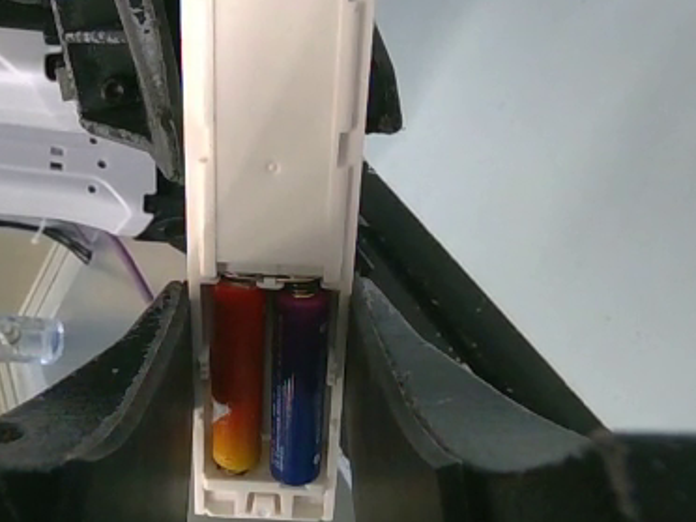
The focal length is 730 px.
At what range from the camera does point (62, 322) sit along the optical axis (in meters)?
0.890

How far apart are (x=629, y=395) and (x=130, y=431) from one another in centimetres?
38.3

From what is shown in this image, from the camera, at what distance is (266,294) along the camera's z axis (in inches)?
5.21

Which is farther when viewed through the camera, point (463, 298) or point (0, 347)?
point (0, 347)

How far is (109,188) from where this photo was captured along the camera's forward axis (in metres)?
0.463

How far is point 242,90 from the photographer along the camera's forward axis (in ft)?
0.379

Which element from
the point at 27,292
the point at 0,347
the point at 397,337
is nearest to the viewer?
the point at 397,337

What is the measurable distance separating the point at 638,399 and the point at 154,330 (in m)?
0.352

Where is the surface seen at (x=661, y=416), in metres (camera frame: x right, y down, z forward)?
(0.161, 0.079, 0.399)

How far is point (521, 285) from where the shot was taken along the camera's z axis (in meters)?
0.463

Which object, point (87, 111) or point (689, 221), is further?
point (689, 221)

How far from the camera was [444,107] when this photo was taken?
520mm

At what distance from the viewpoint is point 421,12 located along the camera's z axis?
546 millimetres

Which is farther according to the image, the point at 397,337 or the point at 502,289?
the point at 502,289

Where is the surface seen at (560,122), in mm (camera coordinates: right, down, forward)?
(129, -85, 457)

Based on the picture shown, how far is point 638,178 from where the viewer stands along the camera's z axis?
16.53 inches

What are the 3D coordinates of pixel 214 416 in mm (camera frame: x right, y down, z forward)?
(-15, 17, 80)

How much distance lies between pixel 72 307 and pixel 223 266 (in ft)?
2.663

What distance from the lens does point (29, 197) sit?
1.445 ft

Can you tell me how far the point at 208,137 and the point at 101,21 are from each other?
77mm

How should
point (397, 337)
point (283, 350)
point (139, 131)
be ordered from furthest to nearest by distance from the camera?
1. point (139, 131)
2. point (283, 350)
3. point (397, 337)

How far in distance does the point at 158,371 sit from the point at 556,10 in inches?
17.32

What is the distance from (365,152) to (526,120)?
0.139m
